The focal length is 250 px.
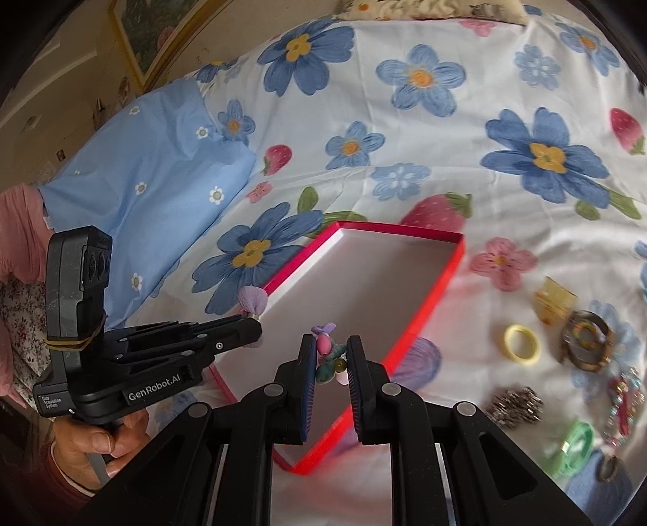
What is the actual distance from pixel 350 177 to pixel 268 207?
204 millimetres

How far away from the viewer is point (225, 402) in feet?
0.749

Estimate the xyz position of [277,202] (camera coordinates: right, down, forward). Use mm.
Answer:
(-116, -172, 547)

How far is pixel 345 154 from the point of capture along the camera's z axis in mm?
514

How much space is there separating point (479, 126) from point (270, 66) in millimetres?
519

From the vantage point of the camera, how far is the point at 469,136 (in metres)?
0.383

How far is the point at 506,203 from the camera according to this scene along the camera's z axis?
0.277 m

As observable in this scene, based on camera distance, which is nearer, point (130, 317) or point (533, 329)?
point (533, 329)

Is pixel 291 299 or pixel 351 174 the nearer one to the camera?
pixel 291 299

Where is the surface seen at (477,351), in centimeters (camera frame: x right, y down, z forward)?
(13.0, 6.4, 18.1)

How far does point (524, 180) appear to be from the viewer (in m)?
0.293

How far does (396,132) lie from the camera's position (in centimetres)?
45.5

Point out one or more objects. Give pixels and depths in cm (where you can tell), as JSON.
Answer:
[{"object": "green bracelet", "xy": [574, 445]}, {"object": "brown bangle", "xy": [586, 340]}, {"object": "yellow ring", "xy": [521, 341]}, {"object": "flowered bedsheet", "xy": [404, 120], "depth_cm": 43.3}]

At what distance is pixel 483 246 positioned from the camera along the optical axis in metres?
0.258

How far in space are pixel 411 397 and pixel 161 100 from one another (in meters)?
1.060

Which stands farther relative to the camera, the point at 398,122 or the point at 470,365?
the point at 398,122

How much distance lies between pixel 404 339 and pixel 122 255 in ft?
2.271

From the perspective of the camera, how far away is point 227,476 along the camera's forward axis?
39 millimetres
